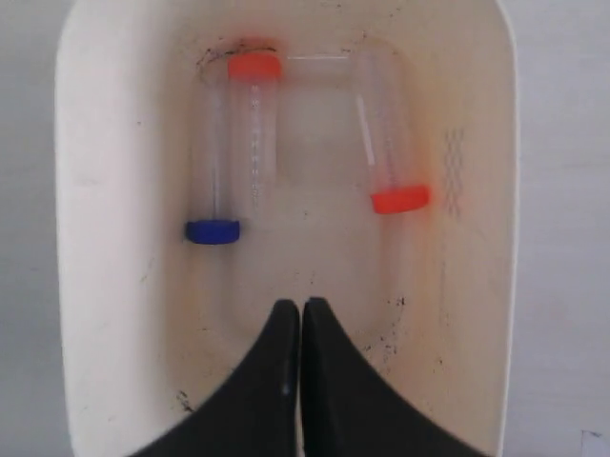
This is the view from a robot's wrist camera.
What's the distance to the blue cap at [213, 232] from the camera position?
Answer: 30.9 cm
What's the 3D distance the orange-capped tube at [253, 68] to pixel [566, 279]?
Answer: 25.2 cm
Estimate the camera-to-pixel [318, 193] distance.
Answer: 32.7 cm
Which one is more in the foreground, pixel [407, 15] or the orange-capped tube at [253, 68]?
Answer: Pixel [407, 15]
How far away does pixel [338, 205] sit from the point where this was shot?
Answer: 32.6 cm
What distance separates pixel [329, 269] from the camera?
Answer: 33.1 cm
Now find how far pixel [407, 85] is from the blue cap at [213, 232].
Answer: 15.8 cm
